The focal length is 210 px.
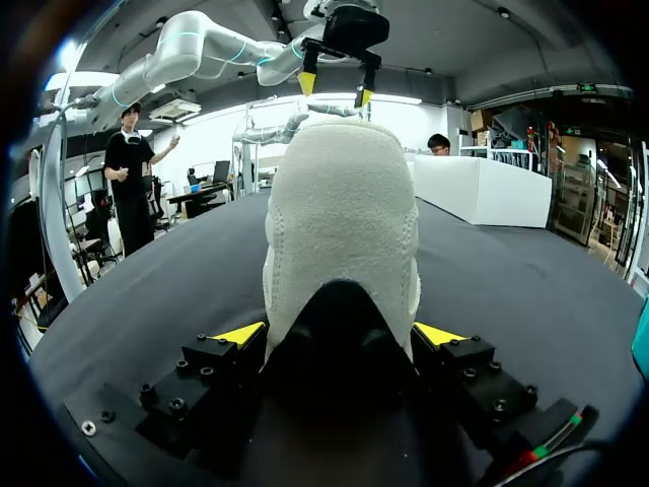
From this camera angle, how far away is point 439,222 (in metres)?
0.390

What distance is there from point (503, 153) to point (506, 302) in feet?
12.914

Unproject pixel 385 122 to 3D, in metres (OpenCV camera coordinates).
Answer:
(1.024, -2.819, 4.039)

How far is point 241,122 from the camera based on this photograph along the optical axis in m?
1.573

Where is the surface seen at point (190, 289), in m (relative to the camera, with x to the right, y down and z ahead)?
(-0.154, 0.041, 0.178)

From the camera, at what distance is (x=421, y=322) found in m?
0.143

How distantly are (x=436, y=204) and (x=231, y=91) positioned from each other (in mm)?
5318

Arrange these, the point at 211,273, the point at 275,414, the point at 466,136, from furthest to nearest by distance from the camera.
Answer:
the point at 466,136, the point at 211,273, the point at 275,414

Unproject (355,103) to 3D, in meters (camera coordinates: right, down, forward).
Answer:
(0.027, -0.247, 0.300)

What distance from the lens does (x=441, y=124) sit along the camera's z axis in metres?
3.972

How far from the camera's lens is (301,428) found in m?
0.073

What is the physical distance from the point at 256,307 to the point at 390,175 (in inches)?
5.67

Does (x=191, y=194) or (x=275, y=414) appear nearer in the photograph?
(x=275, y=414)

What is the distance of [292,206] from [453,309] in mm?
149

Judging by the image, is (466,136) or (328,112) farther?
(466,136)

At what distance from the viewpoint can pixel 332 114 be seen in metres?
1.380

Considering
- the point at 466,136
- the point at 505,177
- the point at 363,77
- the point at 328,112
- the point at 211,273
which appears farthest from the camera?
the point at 466,136

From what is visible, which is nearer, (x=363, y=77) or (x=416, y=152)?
(x=363, y=77)

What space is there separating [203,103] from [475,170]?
5.804m

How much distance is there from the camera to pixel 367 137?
0.247 feet

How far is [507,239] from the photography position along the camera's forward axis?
0.300 m

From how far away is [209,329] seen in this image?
0.432 ft
